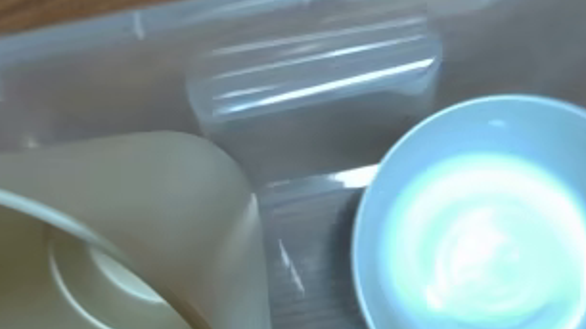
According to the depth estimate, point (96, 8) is 34 centimetres from the camera.
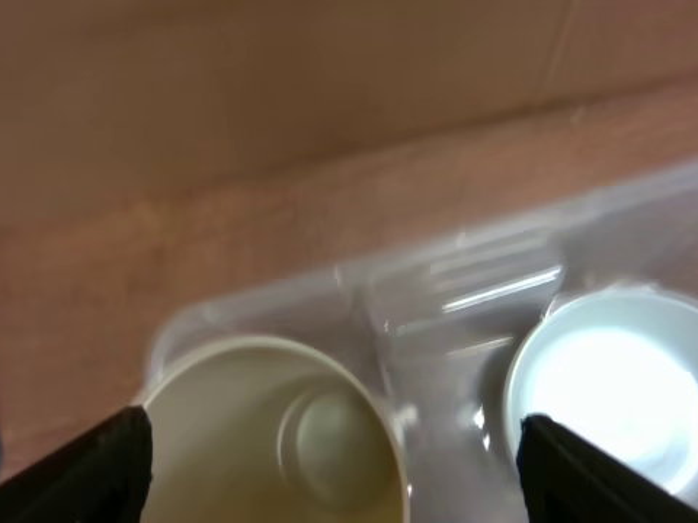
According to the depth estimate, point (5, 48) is 22 centimetres from the camera.
